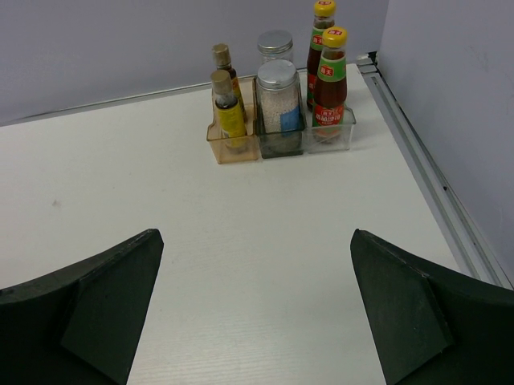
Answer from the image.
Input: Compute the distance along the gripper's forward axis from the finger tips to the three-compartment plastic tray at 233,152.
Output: 32.1 cm
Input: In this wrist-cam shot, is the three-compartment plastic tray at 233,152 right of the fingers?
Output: no
